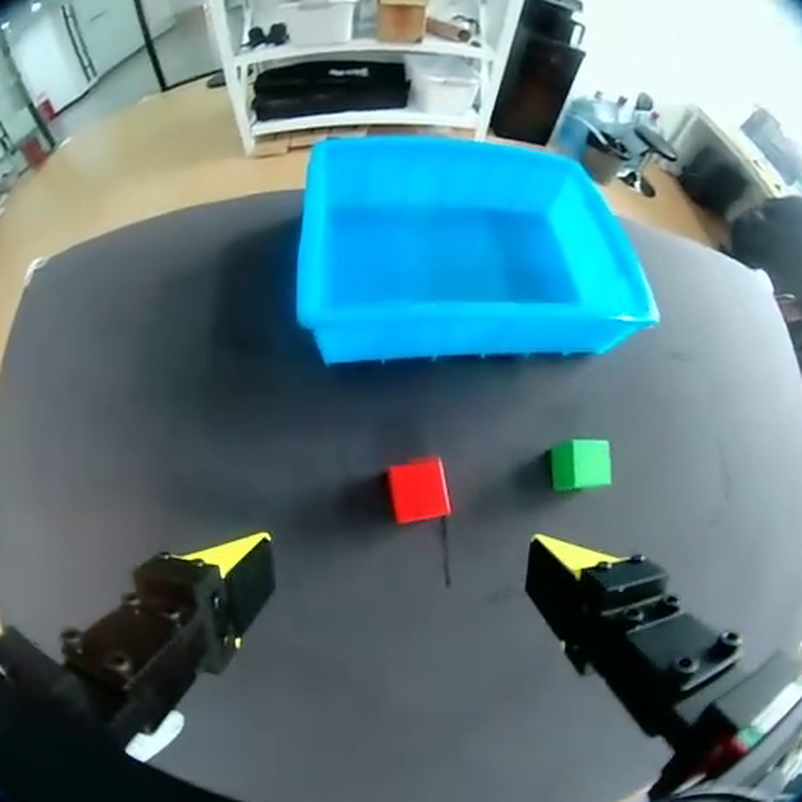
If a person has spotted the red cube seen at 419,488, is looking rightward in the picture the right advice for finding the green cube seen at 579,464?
Yes

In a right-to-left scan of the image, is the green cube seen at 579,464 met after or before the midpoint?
Before

